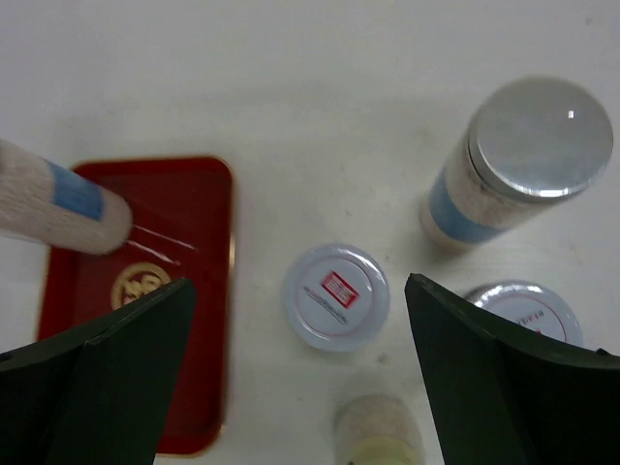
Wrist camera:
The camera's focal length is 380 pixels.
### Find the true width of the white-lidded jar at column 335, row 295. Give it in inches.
About 2.4 in across.

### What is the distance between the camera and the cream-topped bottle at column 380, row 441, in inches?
That's 8.5 in.

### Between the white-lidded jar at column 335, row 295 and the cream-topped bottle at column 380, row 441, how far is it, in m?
0.087 m or so.

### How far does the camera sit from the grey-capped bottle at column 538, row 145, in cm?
Close to 16.4 cm.

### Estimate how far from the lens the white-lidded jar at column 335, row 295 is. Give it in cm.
21.6 cm from the camera.

